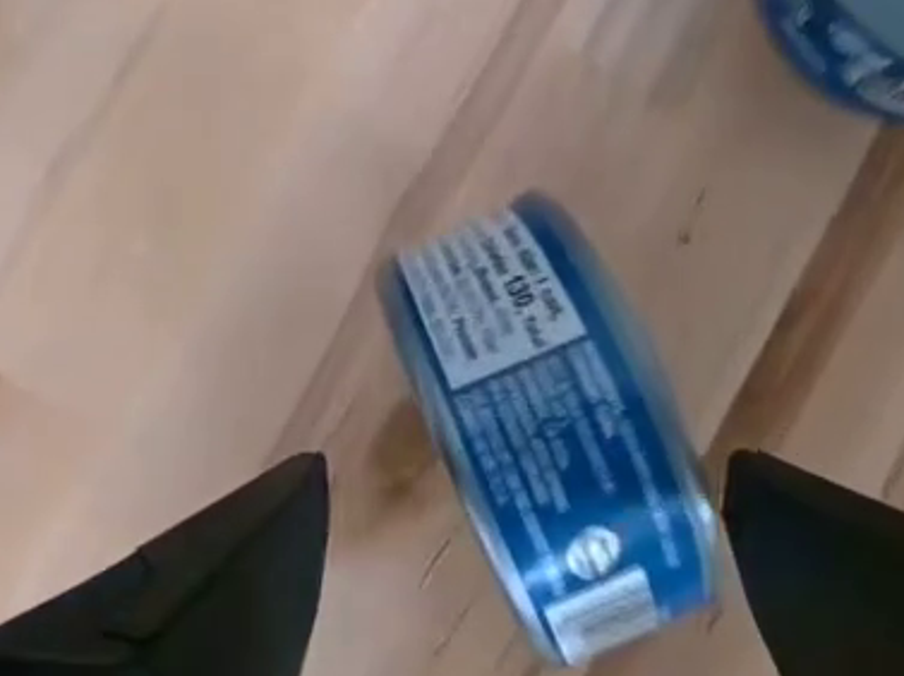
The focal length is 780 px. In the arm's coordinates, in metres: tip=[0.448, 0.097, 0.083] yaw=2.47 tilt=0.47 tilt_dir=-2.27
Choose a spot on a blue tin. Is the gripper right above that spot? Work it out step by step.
Blue tin: pixel (552, 430)
Where the gripper would land: (537, 481)
Error right in the picture ≈ 0.002 m
Error up in the picture ≈ 0.008 m
Picture right, in the arm's axes = (cos(yaw), sin(yaw)) = (cos(2.47), sin(2.47)) = (-0.783, 0.622)
Picture up, in the arm's axes = (-sin(yaw), cos(yaw)) = (-0.622, -0.783)
Move = error right · picture right + error up · picture up = 0.002 · (-0.783, 0.622) + 0.008 · (-0.622, -0.783) = (-0.007, -0.005) m
New position = tip + move = (0.448, 0.097) + (-0.007, -0.005) = (0.441, 0.092) m
Distance to move = √((-0.007)² + (-0.005)²) = 0.009 m
Lined up (within 0.02 m)? 0.009 < 0.02, so yes
